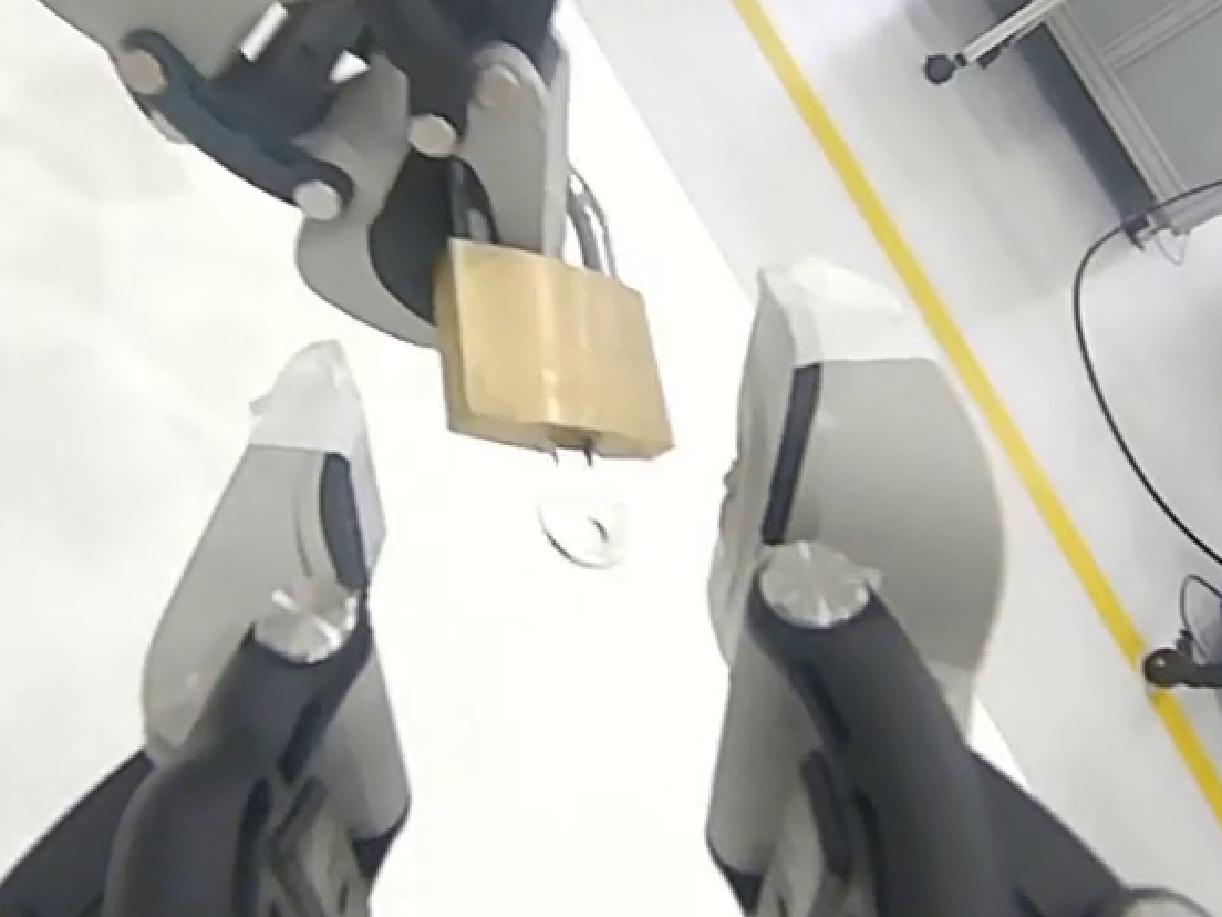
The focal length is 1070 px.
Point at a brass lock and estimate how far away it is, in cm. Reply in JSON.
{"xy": [536, 346], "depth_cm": 16.4}
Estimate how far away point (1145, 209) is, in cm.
290.1
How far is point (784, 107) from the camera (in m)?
1.962
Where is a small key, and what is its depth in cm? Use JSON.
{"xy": [587, 532], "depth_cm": 38.2}
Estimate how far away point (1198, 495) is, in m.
2.318
